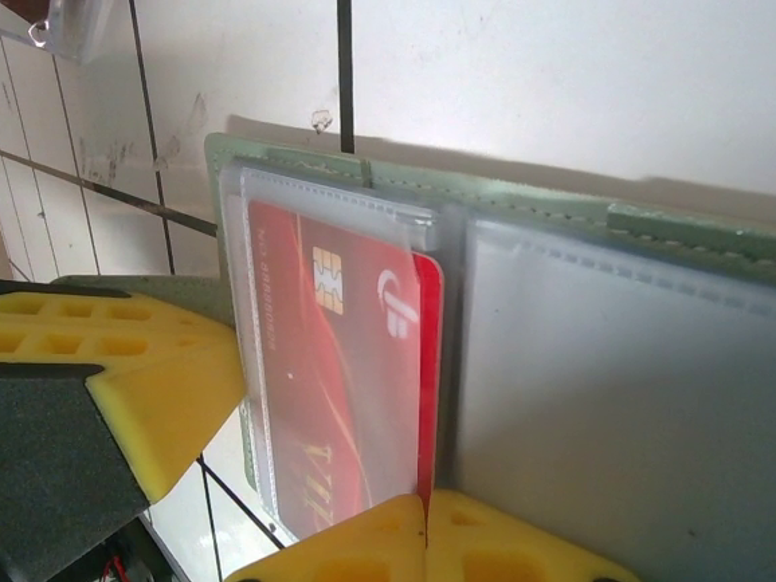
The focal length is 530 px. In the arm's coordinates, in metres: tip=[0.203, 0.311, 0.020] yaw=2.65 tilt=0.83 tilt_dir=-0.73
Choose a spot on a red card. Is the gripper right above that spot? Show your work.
Red card: at (348, 301)
Where the gripper would land: (461, 501)
Gap right in the picture ~ -0.014 m
Gap up in the picture ~ 0.038 m
Picture right, in the arm's axes = (cos(yaw), sin(yaw)) = (cos(2.65), sin(2.65)) = (-0.882, 0.472)
Picture up, in the arm's axes = (-sin(yaw), cos(yaw)) = (-0.472, -0.882)
Move = gap right * picture right + gap up * picture up = -0.014 * (-0.882, 0.472) + 0.038 * (-0.472, -0.882) = (-0.006, -0.040) m
Goal = tip + move = (0.203, 0.311) + (-0.006, -0.040) = (0.197, 0.271) m
Length of the move = sqrt((-0.006)**2 + (-0.040)**2) = 0.040 m
Lined up (within 0.02 m)? 0.040 >= 0.02, so no
